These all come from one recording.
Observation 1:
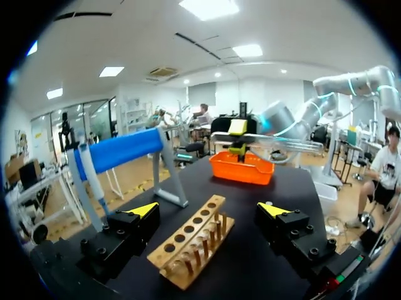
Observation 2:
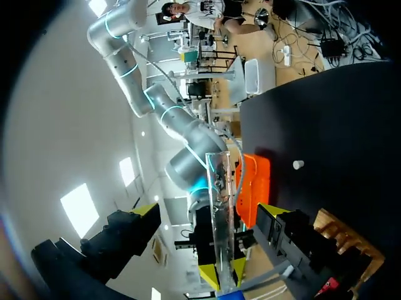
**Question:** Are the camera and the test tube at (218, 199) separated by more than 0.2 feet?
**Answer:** yes

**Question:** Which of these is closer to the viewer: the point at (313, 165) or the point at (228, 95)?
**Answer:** point at (313, 165)

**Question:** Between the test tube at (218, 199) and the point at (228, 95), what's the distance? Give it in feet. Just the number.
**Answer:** 10.1

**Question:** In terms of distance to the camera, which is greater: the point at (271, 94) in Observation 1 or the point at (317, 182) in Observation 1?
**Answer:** point at (271, 94) in Observation 1

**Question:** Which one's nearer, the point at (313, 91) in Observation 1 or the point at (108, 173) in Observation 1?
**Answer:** point at (108, 173) in Observation 1

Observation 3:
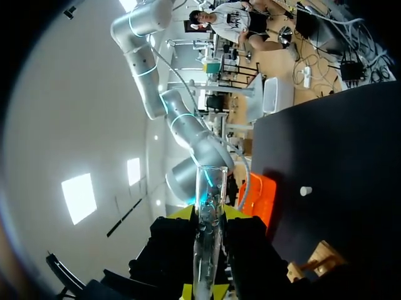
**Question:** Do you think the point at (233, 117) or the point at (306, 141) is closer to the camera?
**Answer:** point at (306, 141)

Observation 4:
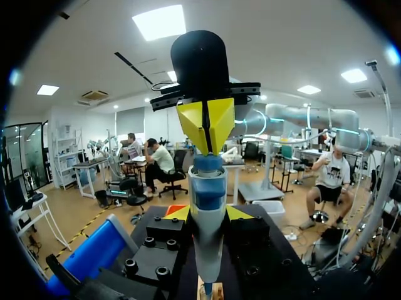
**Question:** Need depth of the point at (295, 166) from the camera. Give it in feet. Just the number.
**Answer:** 10.5

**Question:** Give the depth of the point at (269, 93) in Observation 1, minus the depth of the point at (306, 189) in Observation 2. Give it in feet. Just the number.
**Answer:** 13.2

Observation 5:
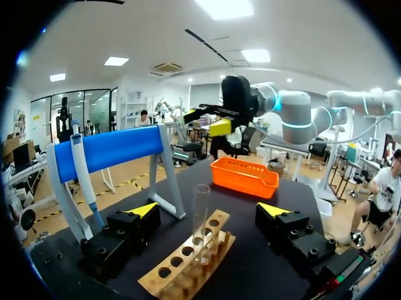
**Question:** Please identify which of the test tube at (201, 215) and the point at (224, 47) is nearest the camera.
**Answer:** test tube at (201, 215)

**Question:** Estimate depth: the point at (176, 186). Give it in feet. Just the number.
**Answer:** 1.2

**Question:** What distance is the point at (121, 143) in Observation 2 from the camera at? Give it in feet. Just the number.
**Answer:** 8.9

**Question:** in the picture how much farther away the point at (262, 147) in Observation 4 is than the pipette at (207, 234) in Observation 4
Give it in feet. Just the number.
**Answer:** 15.1

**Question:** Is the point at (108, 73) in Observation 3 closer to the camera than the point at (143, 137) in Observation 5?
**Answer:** no

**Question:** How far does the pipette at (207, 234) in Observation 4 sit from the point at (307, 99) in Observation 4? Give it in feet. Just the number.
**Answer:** 18.3

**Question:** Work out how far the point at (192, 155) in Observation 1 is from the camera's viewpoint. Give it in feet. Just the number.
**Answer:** 9.1

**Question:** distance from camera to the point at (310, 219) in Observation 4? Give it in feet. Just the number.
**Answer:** 4.0

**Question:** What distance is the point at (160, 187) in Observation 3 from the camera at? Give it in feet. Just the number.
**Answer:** 15.9

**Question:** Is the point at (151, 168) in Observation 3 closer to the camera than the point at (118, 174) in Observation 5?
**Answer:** no

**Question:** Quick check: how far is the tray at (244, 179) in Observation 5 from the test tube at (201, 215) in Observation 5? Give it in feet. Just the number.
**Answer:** 1.2

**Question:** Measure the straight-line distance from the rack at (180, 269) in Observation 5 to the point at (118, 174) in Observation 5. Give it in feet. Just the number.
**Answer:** 8.1

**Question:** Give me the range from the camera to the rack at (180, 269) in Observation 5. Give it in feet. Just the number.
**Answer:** 0.5

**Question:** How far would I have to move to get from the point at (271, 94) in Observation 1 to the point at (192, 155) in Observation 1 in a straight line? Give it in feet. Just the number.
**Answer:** 12.8

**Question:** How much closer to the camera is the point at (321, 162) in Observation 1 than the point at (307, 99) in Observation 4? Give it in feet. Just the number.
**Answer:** 4.0

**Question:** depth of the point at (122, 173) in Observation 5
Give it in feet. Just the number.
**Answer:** 7.1

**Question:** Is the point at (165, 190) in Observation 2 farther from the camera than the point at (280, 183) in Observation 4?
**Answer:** yes

